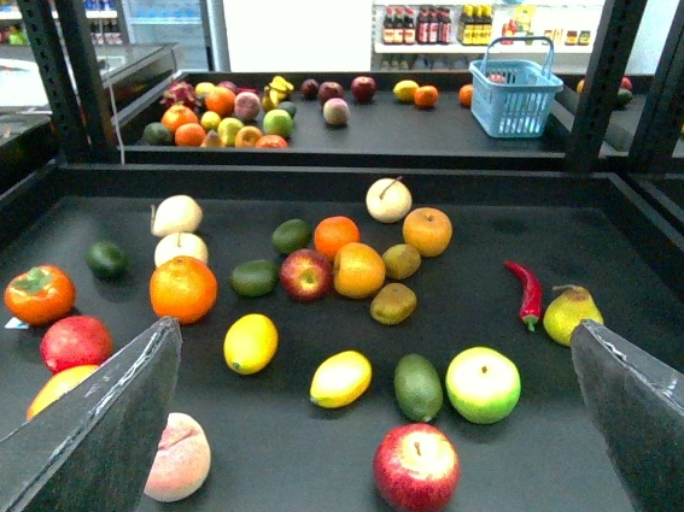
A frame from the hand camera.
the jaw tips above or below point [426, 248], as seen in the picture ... below
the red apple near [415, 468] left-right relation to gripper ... right
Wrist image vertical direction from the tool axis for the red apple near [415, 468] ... down
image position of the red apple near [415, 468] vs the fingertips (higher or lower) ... lower
